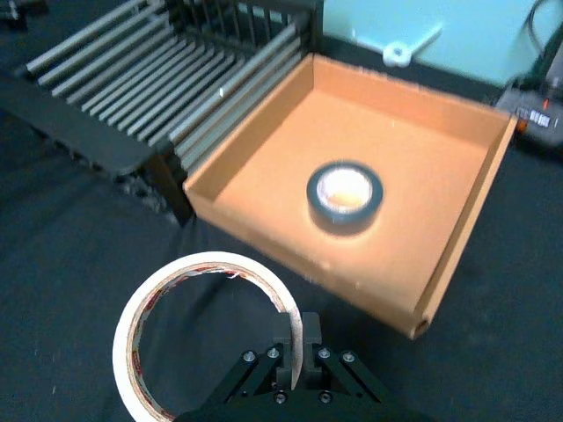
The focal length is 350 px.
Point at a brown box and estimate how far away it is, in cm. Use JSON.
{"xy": [435, 145], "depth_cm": 32.4}
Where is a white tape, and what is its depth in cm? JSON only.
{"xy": [139, 402], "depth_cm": 16.6}
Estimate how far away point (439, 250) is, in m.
0.27
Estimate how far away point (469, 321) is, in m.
0.23
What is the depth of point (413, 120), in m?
0.34
